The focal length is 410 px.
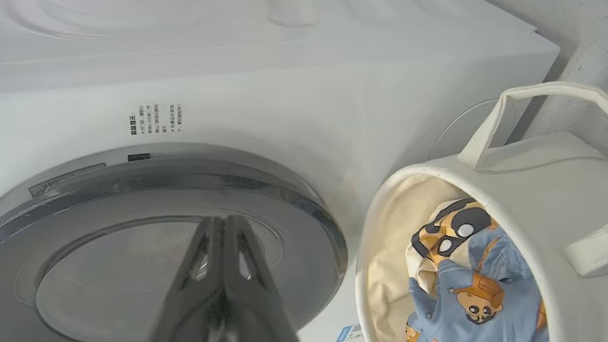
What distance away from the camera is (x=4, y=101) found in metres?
0.279

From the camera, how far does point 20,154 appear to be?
0.311 meters

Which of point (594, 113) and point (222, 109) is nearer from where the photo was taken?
point (222, 109)

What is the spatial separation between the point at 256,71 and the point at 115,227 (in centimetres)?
21.4

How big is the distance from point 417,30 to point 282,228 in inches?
9.96

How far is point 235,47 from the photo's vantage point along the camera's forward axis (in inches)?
14.78

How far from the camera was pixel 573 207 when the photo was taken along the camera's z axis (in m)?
0.379

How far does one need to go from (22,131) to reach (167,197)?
0.135 metres

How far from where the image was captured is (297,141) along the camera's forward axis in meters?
0.398

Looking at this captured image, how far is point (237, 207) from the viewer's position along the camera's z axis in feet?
1.275

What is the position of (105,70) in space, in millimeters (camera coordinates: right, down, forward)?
(-169, -87, 320)

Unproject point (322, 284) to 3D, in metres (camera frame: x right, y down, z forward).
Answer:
(0.020, 0.143, 0.528)

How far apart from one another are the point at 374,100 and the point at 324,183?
0.344 ft

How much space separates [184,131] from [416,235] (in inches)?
11.35

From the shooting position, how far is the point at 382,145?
43.7 cm

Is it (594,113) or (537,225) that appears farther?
(594,113)

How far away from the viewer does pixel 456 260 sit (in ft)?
1.491

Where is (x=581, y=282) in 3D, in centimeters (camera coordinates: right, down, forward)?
(19.3, 7.9, 32.4)

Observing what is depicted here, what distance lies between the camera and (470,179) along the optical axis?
385 millimetres

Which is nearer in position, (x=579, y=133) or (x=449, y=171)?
(x=449, y=171)

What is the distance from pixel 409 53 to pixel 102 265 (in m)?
0.403
